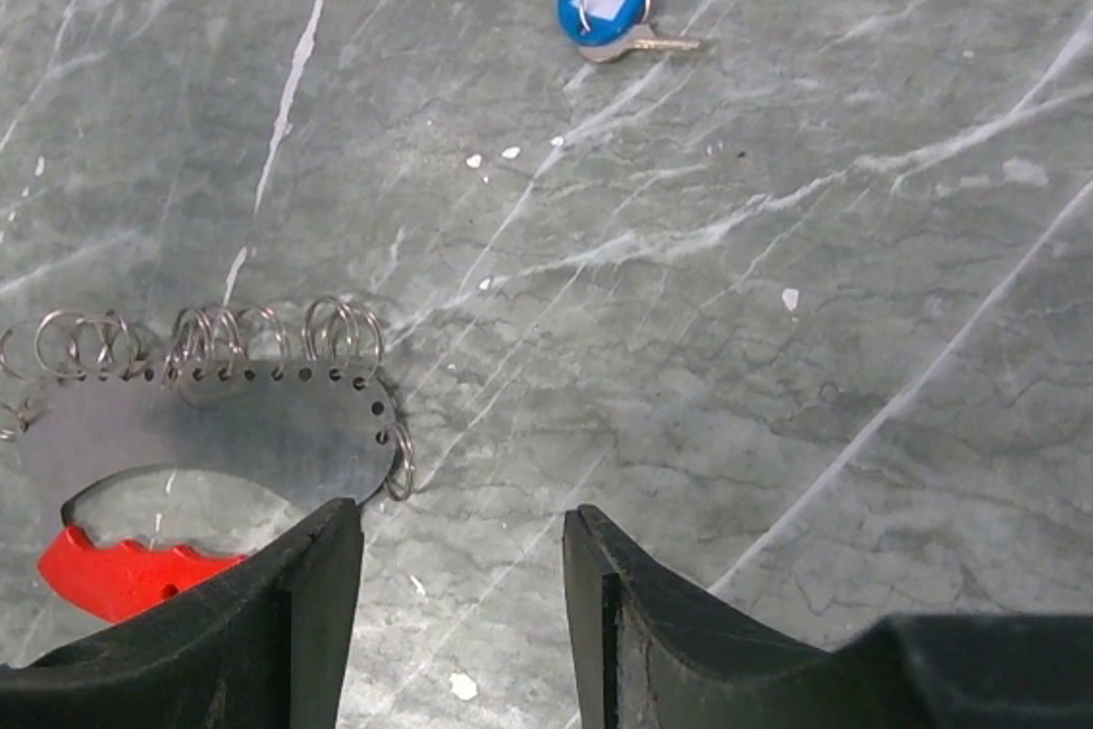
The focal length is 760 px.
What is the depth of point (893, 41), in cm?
17.5
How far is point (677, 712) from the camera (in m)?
0.06
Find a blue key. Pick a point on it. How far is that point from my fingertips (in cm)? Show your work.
Where the fingertips would meet: pixel (474, 510), depth ≈ 14.9 cm
Blue key: pixel (606, 6), depth ≈ 19.6 cm
Ahead = object depth - fingertip depth = 19.6 - 14.9 = 4.7 cm
Right of the fingertips ≈ 3.3 cm
Down from the fingertips ≈ -12.6 cm
Distance = √(ahead² + right² + down²) = √(4.7² + 3.3² + (-12.6)²) = 13.8 cm
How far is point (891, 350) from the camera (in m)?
0.17
